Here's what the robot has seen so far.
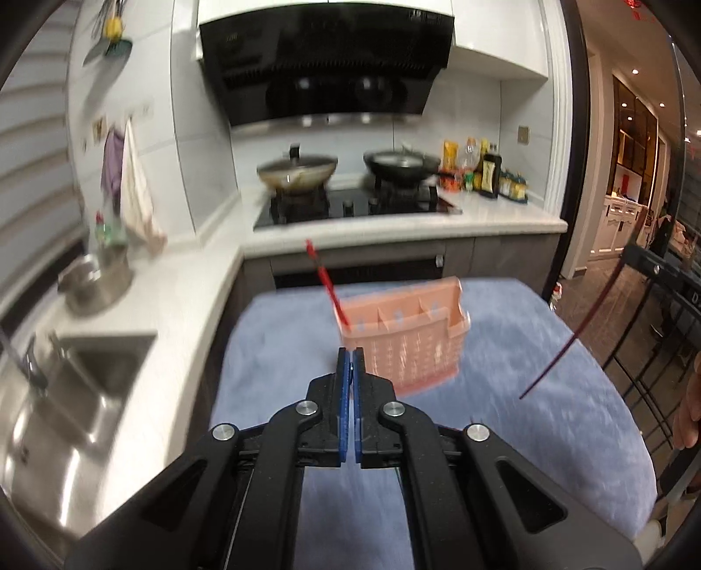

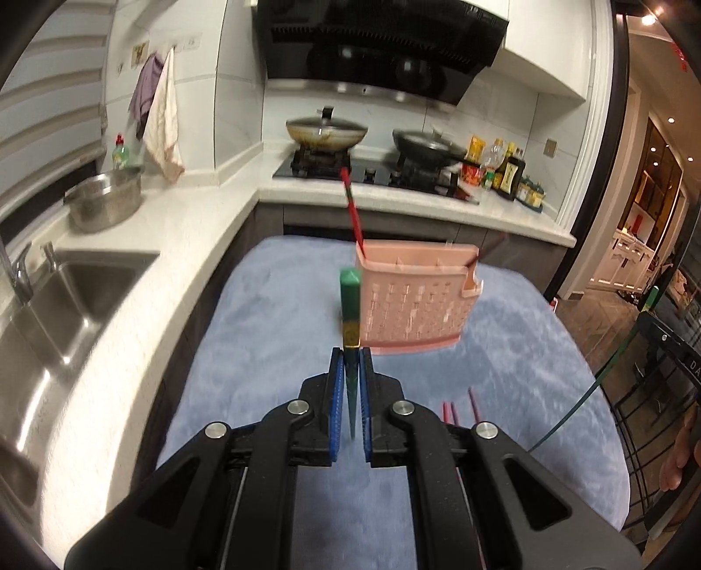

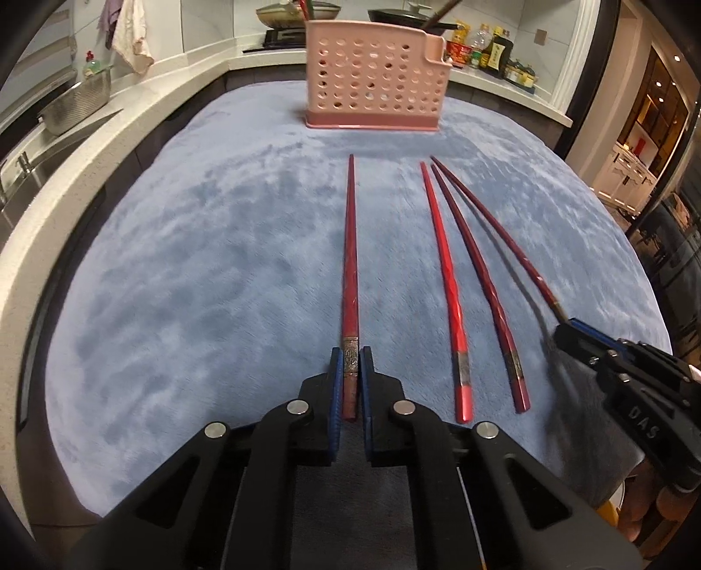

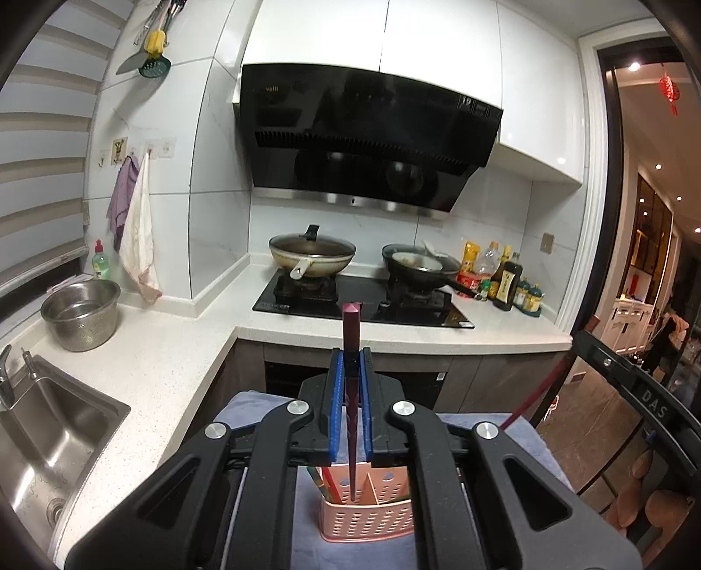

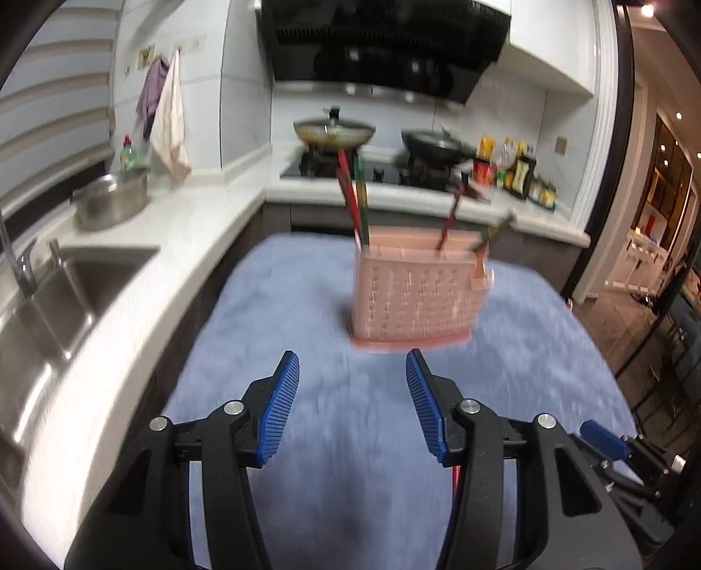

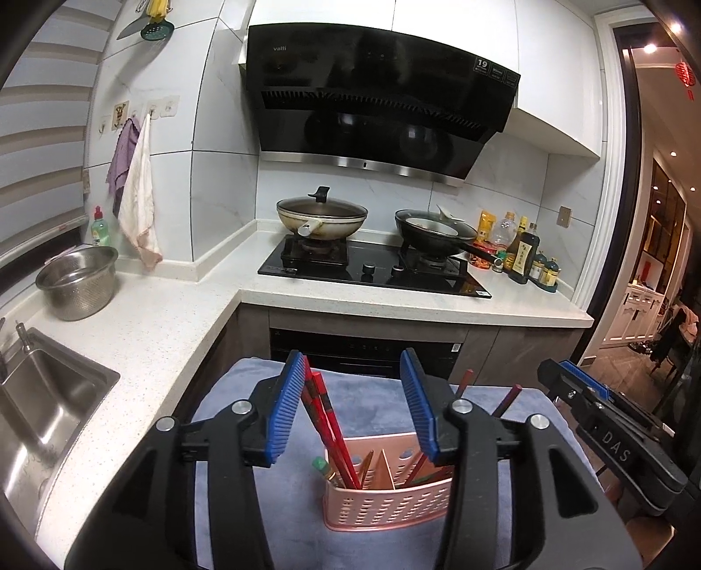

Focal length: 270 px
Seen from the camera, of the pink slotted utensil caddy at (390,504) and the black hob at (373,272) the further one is the black hob.
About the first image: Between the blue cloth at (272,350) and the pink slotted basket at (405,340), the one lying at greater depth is the blue cloth.
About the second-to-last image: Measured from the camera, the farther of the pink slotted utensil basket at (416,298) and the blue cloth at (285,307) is the blue cloth.
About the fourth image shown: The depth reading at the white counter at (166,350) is 527 millimeters.
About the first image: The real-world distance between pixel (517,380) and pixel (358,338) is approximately 290 millimeters.
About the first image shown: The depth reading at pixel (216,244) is 778 millimeters.
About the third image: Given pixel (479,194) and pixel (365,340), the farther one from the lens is pixel (479,194).
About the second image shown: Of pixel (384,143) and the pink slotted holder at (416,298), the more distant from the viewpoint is pixel (384,143).
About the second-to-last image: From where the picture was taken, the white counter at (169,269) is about 375 millimeters away.
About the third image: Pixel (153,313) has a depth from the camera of 138 millimeters.
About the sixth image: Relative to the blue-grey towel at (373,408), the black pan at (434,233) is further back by 400 millimeters.
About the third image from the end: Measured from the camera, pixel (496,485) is 43 millimeters away.
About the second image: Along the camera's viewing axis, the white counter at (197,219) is 548 millimeters out.
